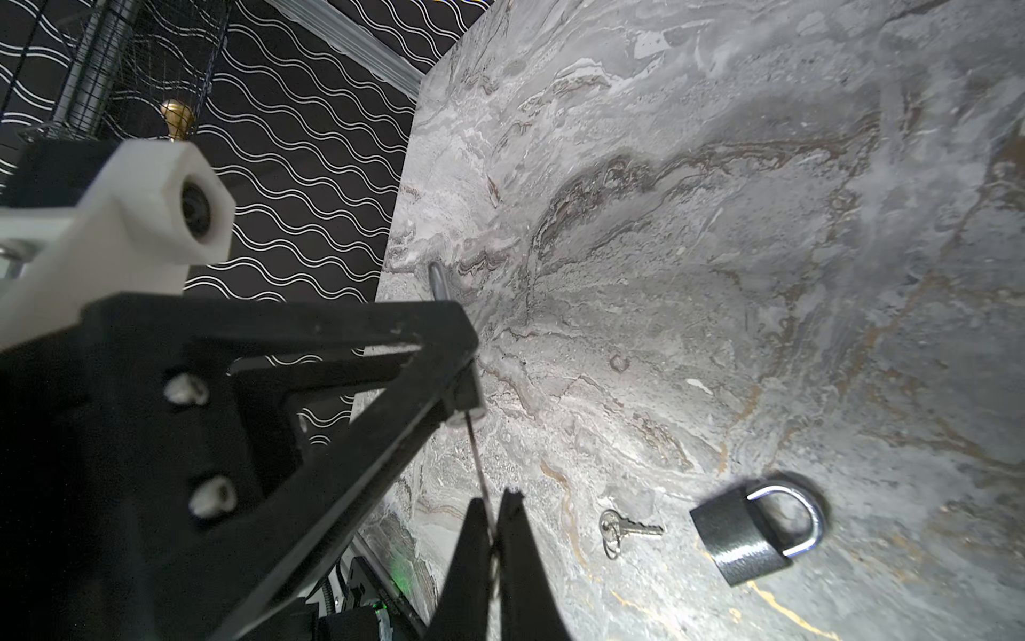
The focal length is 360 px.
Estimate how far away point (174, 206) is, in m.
0.112
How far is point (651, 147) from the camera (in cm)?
25.9
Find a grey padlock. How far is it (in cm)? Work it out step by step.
Location: (738, 535)
Edges: (708, 551), (817, 503)
Apparent size = sqrt((817 - 708)^2 + (551 - 503)^2) = 119 px
Physical size ≈ 5.0 cm
Depth = focal length * physical size / apparent size = 360 * 5.0 / 119 = 15.1 cm
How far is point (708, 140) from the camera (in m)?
0.228
